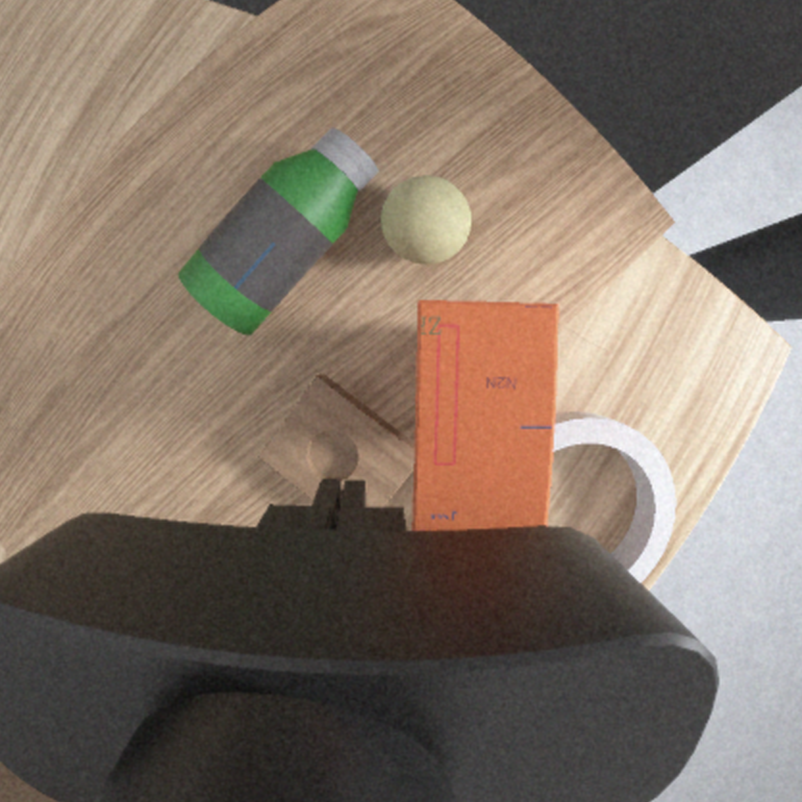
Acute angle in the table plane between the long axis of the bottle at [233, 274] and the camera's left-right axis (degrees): 47
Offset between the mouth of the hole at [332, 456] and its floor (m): 0.007
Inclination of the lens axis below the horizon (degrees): 83
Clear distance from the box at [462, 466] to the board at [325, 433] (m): 0.007
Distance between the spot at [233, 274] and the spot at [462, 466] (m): 0.136
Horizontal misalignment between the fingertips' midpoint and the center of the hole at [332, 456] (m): 0.016
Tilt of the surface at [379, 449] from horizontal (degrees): 0
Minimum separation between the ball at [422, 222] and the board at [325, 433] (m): 0.065
